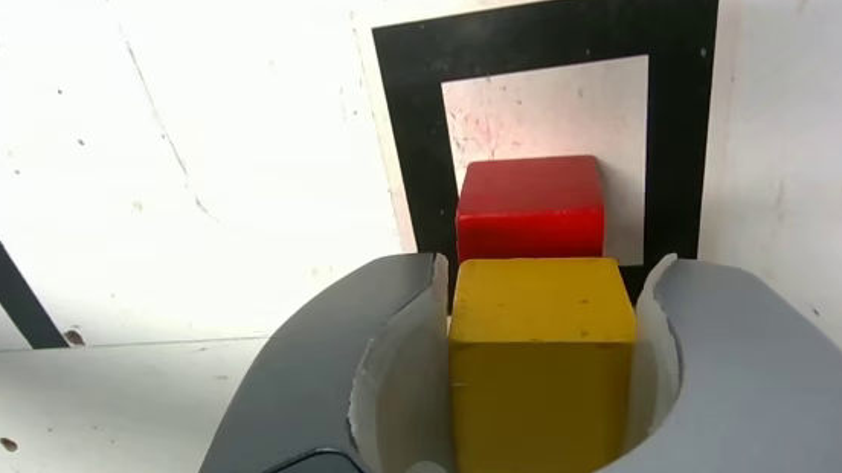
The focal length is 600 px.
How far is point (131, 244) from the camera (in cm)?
23.2
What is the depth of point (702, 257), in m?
0.21
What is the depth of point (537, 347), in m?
0.12
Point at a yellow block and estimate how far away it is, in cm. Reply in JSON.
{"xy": [540, 374], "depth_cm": 12.1}
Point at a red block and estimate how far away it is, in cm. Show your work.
Location: (533, 208)
Edge pixels: (457, 211), (604, 205)
Size in pixels = √((604 − 457)² + (211 − 205)²) = 147 px
Physical size ≈ 4.0 cm
Distance = focal length × physical size ÷ size in pixels = 600 × 4.0 ÷ 147 = 16.3 cm
